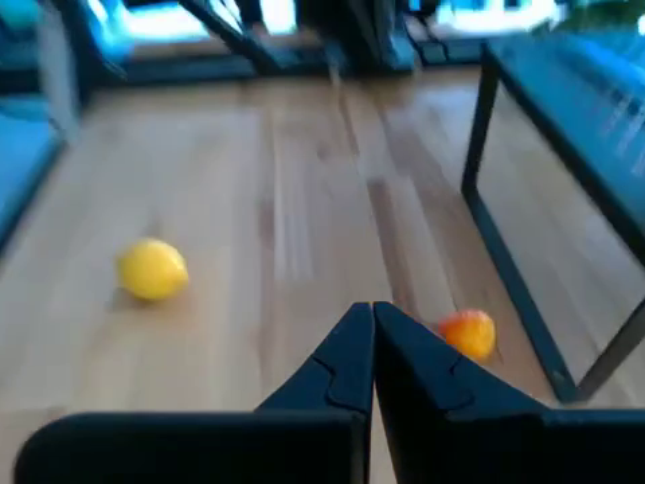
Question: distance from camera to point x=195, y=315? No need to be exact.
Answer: Looks like 322 mm.

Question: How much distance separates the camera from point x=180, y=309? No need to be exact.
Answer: Somewhere near 326 mm.

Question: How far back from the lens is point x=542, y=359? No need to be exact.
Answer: 280 mm or so.

